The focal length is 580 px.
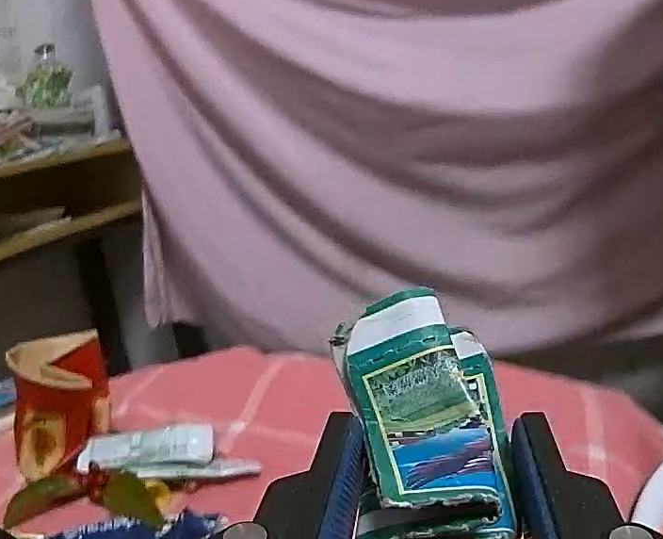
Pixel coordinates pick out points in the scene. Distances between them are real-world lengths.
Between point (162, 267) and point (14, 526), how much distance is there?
1.017 metres

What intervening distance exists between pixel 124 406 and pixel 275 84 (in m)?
0.824

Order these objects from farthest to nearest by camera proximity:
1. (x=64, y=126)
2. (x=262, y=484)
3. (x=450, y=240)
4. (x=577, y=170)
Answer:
(x=64, y=126) → (x=450, y=240) → (x=577, y=170) → (x=262, y=484)

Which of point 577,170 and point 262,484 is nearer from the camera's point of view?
point 262,484

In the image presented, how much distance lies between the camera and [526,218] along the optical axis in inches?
38.93

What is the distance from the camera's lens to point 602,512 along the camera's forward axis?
0.076m

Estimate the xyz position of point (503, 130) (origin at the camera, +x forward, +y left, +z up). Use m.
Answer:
(0.952, -0.292, 0.243)

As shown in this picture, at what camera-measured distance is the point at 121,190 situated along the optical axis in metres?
1.242

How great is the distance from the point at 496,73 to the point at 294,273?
0.544 metres

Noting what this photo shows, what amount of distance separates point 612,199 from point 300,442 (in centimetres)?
81.6

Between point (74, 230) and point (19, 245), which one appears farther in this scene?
point (74, 230)

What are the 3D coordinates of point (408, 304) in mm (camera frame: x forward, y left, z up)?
(132, -17, -8)

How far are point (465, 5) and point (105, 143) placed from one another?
29.45 inches

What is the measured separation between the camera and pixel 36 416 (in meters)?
0.294

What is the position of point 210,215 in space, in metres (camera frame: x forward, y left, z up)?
(1.177, 0.251, 0.111)

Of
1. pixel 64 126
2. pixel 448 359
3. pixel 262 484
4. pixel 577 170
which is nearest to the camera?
pixel 448 359

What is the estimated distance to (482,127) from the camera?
964mm

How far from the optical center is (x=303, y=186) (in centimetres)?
110.7

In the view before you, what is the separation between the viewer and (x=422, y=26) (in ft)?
3.233

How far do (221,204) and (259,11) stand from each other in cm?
39.7

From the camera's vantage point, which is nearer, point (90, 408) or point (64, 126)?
point (90, 408)

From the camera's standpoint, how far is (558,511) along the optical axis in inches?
3.03

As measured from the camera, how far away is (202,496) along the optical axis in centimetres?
28.6
